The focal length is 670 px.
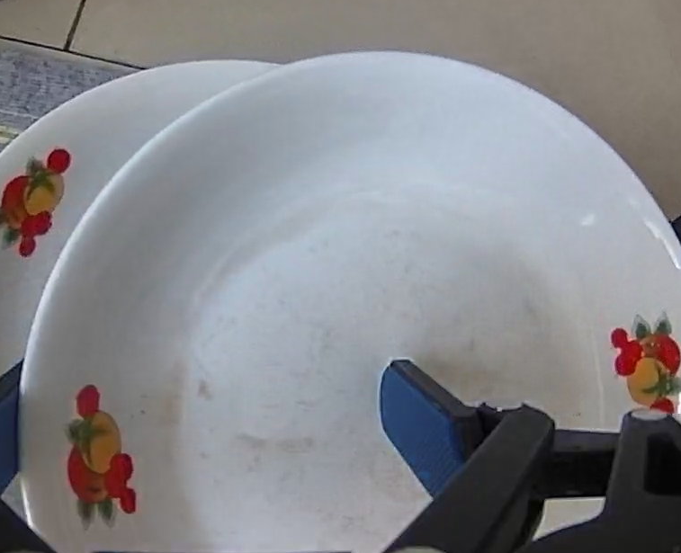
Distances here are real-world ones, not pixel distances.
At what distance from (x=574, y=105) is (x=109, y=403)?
239 millimetres

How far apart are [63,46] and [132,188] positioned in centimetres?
11.5

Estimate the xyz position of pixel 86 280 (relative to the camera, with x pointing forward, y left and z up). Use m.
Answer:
(0.126, 0.050, -0.001)

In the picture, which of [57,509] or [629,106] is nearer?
[57,509]

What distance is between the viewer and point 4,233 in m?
0.163

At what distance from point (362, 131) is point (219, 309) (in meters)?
0.054

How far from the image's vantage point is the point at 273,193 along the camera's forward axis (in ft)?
0.505

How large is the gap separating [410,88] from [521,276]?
6.1 cm

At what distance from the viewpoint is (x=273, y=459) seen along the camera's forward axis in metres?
0.151

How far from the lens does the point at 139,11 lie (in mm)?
222

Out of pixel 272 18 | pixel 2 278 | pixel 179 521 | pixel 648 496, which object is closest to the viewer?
pixel 648 496

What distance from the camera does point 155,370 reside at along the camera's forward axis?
0.143 m

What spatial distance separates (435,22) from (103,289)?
0.646 feet

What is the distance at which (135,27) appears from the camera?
22.0cm

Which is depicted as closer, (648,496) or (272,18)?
(648,496)

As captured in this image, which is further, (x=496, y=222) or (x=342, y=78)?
(x=496, y=222)

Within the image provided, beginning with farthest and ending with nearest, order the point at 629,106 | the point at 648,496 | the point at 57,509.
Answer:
the point at 629,106
the point at 57,509
the point at 648,496

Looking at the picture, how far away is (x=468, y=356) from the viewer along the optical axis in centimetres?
17.4

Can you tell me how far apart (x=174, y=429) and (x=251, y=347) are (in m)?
0.026

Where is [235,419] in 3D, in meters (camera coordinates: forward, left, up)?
(0.150, 0.023, -0.033)

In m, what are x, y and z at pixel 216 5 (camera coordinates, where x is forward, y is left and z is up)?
(0.233, 0.045, 0.101)

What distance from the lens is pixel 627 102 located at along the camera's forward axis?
29.9cm

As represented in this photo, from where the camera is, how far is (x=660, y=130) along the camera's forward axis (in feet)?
0.995
